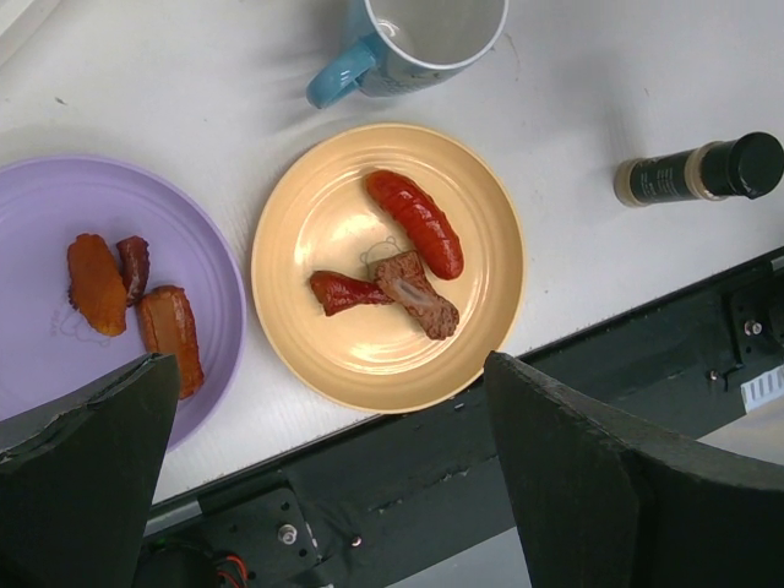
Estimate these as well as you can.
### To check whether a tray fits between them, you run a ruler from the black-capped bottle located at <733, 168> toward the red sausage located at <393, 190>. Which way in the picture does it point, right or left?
left

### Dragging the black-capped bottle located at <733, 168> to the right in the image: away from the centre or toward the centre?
away from the centre

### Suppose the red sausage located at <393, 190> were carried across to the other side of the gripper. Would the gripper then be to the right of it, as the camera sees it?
yes

